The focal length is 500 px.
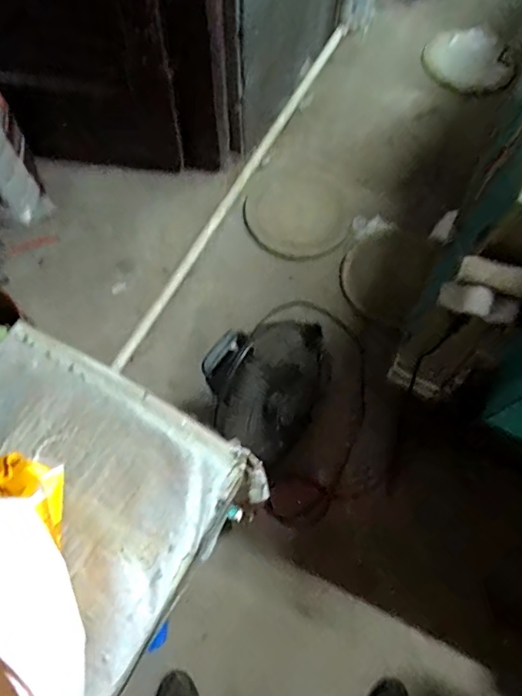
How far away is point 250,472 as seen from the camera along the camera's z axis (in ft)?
2.150

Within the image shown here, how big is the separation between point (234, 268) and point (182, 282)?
0.471 feet

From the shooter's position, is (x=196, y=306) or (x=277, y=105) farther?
(x=277, y=105)

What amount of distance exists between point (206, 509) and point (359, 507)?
1.961 ft

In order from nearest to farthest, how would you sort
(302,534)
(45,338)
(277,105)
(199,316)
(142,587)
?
(142,587), (45,338), (302,534), (199,316), (277,105)

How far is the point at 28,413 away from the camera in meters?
0.660

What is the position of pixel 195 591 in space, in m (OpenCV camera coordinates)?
(-0.140, 0.525, 1.073)

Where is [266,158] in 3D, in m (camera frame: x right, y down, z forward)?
(0.017, -0.559, 1.468)

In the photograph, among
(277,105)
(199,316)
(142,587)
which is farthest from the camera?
(277,105)

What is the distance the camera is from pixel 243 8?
110.1 cm

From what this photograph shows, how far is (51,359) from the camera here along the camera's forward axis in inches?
27.48

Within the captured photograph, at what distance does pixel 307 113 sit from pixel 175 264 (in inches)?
27.04

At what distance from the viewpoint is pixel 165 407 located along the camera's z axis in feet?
2.186

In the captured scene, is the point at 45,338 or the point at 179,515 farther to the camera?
the point at 45,338

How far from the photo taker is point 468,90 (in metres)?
1.544

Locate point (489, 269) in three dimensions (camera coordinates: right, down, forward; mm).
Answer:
(276, -95, 604)

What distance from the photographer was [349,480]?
1139mm

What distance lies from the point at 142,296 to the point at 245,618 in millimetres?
804

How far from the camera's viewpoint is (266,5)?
1.154 meters

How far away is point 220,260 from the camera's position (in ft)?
4.373

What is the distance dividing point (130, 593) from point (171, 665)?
21.96 inches

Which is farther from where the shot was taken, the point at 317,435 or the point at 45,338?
the point at 317,435

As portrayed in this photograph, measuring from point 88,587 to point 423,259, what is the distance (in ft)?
3.568
